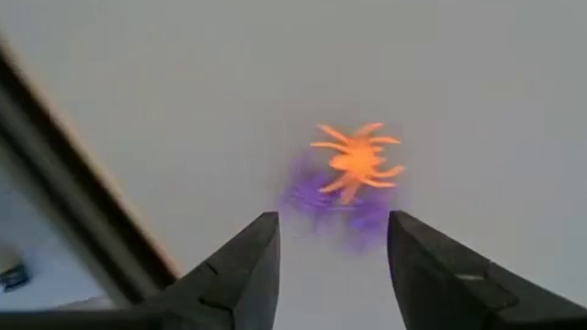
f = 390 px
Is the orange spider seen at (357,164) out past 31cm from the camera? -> no
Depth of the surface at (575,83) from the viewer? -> 16.7cm
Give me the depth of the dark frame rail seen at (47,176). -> 16.5cm
